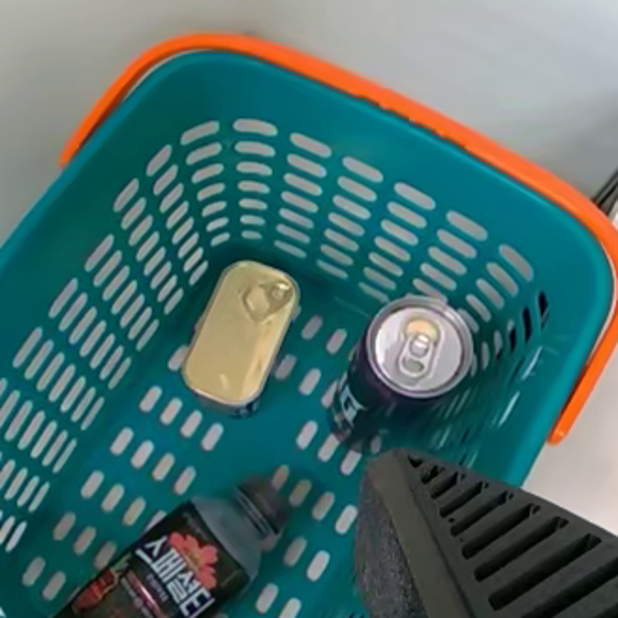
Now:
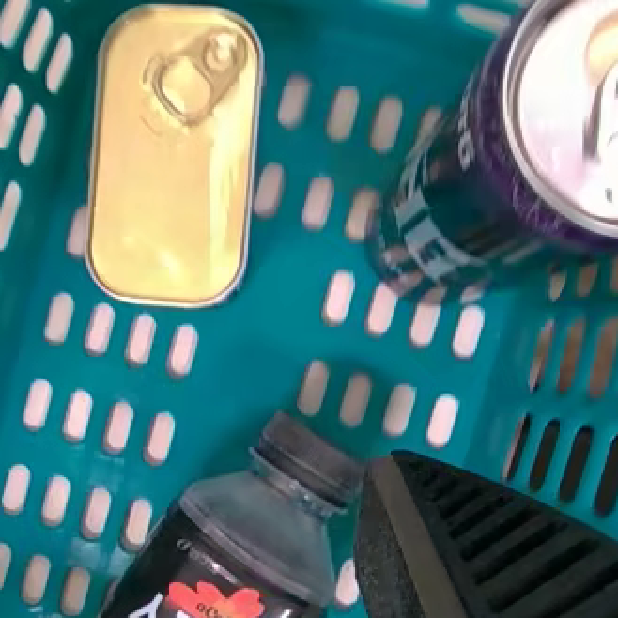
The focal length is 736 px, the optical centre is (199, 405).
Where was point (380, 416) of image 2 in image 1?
[311, 505]
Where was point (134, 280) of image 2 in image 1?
[202, 383]
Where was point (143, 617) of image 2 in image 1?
[152, 547]
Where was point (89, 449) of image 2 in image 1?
[142, 475]
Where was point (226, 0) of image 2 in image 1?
[290, 271]
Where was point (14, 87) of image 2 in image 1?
[175, 276]
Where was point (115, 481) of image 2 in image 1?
[150, 497]
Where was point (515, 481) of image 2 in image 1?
hidden
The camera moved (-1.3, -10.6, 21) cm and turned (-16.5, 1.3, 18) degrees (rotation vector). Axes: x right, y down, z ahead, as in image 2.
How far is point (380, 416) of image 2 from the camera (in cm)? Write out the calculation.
Match in image 1: (311, 505)
Lens distortion: small
Corrected for the turn = (311, 505) rotated by (16.5, -1.3, -18) degrees = (287, 258)
Shift in y = 258 - 416 = -158 px
Pixels from centre = 258 - 405 = -147 px
Depth = (focal length * move down - pixels from centre * move ahead) / shift = (736 * (-10.6) - (-147) * 21) / (-158) = (-7801.6 - (-3087)) / (-158) = -4714.6 / (-158) = 29.8 cm
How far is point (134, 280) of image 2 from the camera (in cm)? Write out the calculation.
Match in image 1: (202, 383)
Lens distortion: small
Corrected for the turn = (202, 383) rotated by (16.5, -1.3, -18) degrees = (143, 169)
Shift in y = 169 - 280 = -111 px
Pixels from centre = 169 - 405 = -236 px
Depth = (focal length * move down - pixels from centre * move ahead) / shift = (736 * (-10.6) - (-236) * 21) / (-111) = (-7801.6 - (-4956)) / (-111) = -2845.6 / (-111) = 25.6 cm
